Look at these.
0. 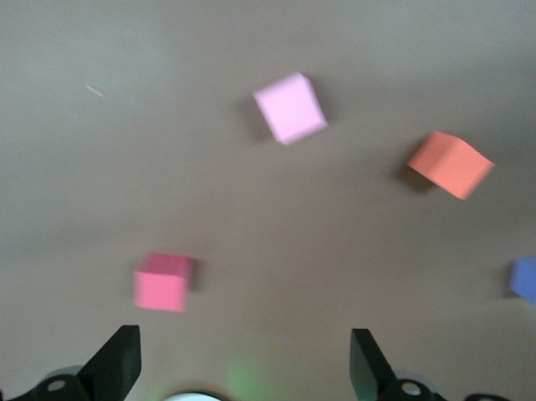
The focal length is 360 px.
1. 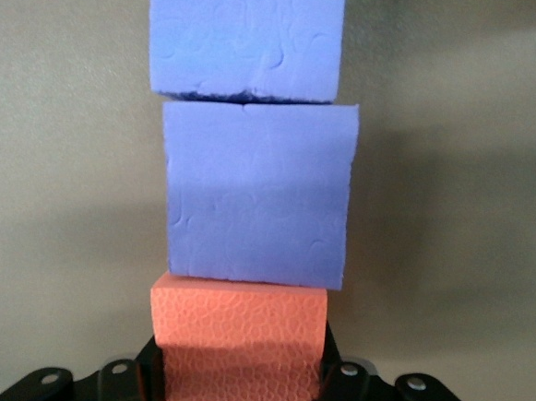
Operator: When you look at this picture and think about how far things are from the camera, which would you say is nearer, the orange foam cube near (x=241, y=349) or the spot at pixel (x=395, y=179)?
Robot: The orange foam cube near (x=241, y=349) is closer to the camera.
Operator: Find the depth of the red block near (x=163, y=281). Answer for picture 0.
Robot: Around 50.4 centimetres.
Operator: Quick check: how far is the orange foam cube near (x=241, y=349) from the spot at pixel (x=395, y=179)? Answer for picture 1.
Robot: It comes to 10.2 centimetres.
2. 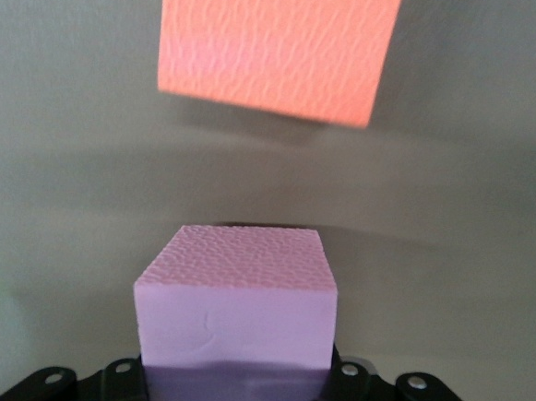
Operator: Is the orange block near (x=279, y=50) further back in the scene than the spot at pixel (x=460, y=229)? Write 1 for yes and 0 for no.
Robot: 0
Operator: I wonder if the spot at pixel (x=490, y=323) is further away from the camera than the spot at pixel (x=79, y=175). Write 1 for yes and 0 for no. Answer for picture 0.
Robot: 1
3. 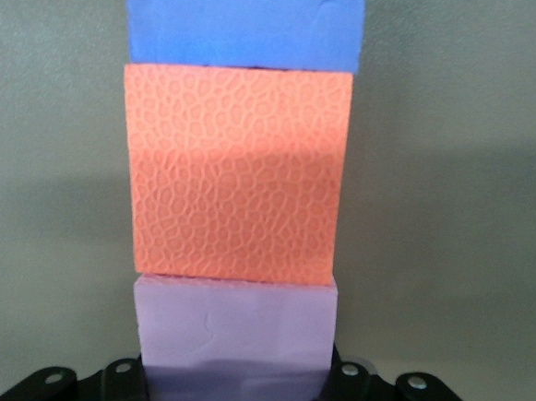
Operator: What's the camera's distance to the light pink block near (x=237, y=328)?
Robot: The camera is 9.8 centimetres from the light pink block near (x=237, y=328).
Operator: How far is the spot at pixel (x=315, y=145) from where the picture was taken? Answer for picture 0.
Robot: That's 50.3 centimetres.
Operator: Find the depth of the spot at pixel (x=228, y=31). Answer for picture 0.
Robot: Roughly 44.7 centimetres.
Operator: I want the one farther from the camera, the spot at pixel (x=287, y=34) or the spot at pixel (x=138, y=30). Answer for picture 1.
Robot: The spot at pixel (x=138, y=30) is more distant.
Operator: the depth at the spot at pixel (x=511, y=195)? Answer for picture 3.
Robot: About 15.4 centimetres from the camera.
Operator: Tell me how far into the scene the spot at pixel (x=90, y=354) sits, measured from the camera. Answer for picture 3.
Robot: Roughly 19.0 centimetres from the viewpoint.
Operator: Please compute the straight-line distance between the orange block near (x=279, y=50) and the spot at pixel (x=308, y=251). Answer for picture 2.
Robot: approx 7.0 centimetres
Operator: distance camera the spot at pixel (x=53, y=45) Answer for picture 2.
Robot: Close to 15.9 centimetres.
